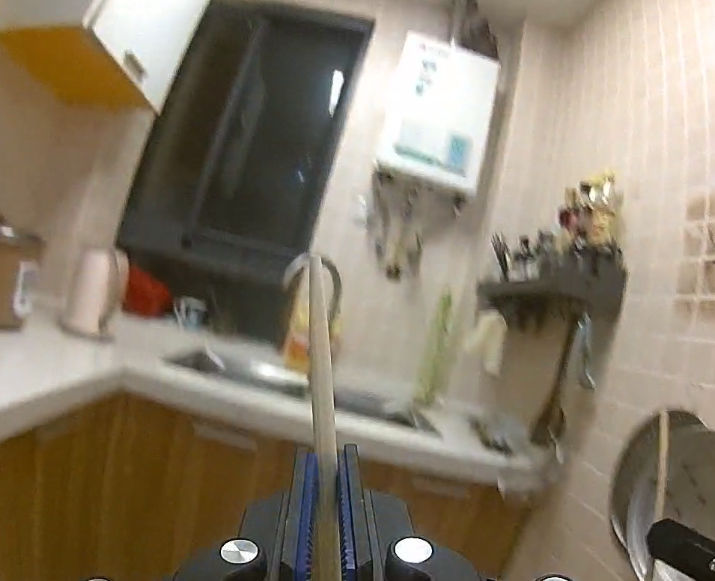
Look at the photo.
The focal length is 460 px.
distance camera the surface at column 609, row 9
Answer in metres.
From the viewpoint of this photo, the surface at column 609, row 9 is 1.164 m away.
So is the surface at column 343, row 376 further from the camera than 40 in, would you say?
yep
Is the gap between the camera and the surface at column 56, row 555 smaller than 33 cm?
nope
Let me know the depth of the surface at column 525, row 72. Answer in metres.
In camera coordinates, the surface at column 525, row 72 has a depth of 1.499 m.
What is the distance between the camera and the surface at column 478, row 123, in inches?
Looking through the camera, the surface at column 478, row 123 is about 58.2 in away.
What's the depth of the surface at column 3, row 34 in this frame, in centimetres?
Relative to the camera, the surface at column 3, row 34 sits at a depth of 73.6 cm.
